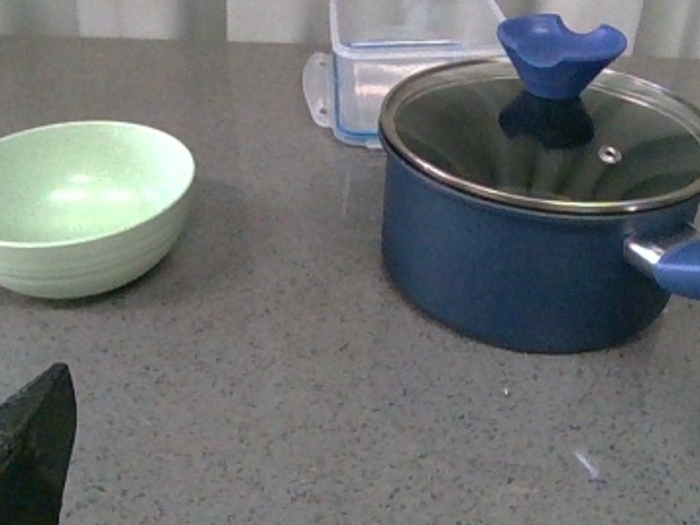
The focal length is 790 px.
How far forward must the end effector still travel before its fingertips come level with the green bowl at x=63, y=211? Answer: Approx. 33.2 cm.
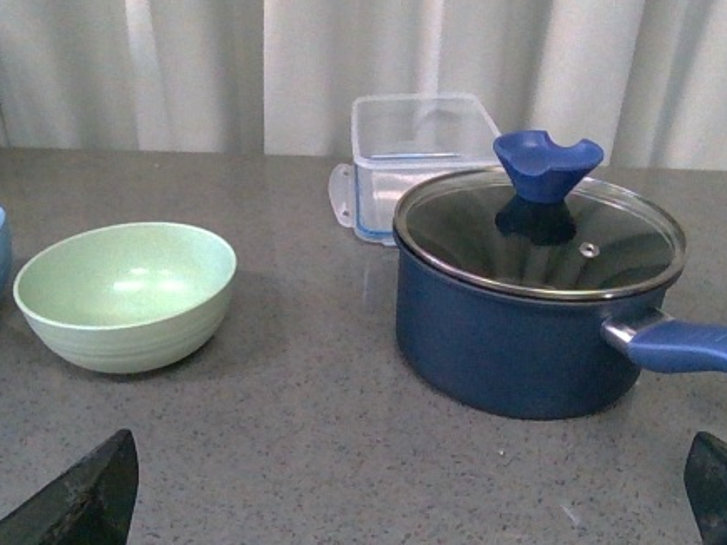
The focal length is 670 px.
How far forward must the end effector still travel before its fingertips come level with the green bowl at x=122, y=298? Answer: Approx. 33.2 cm.
